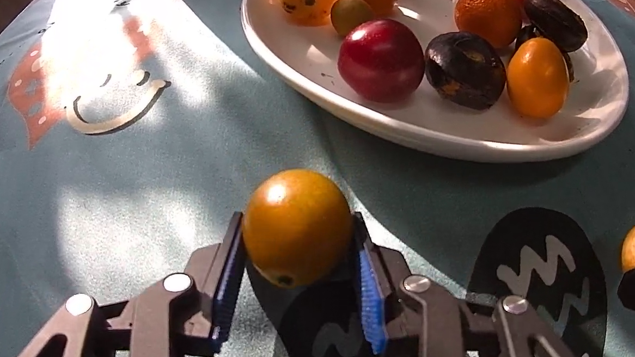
- When handing tools across in bottom-to-top image order, which of the red plum or the orange fruit at 295,226 passes over first?
A: the red plum B: the orange fruit
- B
- Suppose a lens blur is added that grows stronger with distance from the camera. Which of the orange fruit at 295,226 or the red plum would be more blurred?
A: the orange fruit B: the red plum
- B
- Suppose someone insists the orange fruit at 295,226 is not closer to the camera than the red plum. Are they wrong or right?
A: right B: wrong
- B
- Compared with the red plum, does the orange fruit at 295,226 have more room between it and the photo's top edge?
A: yes B: no
- A
